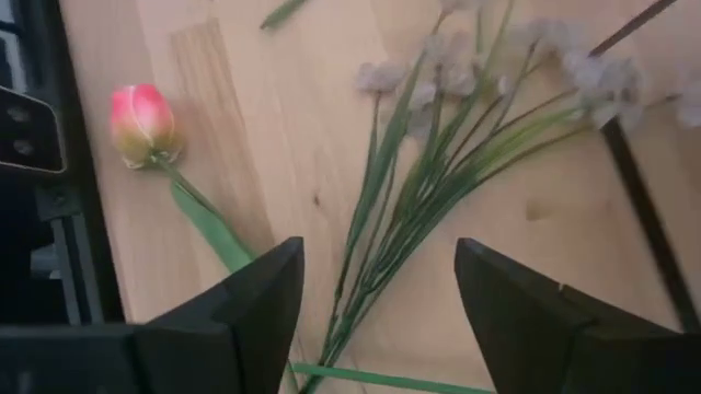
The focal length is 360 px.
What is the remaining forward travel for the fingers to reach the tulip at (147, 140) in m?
0.086
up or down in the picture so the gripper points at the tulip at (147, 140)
up
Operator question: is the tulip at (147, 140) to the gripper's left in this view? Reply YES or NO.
YES.
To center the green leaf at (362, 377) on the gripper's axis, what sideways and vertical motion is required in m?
left by 0.004; down by 0.097
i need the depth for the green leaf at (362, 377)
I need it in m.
0.183
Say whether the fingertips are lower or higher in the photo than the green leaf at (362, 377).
Higher.
